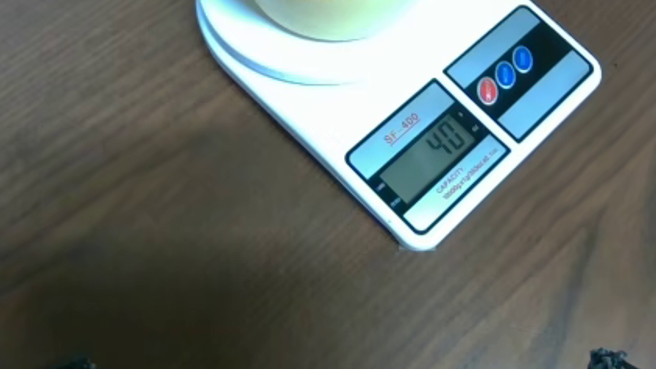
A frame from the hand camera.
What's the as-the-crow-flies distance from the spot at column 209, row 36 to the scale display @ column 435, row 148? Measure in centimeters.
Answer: Approx. 13.5 cm
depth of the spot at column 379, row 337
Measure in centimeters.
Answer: Approx. 23.2 cm
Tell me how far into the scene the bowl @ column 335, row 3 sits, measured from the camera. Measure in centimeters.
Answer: Approx. 21.5 cm
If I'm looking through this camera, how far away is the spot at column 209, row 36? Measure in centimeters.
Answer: Approx. 27.9 cm
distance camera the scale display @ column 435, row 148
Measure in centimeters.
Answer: Approx. 25.2 cm
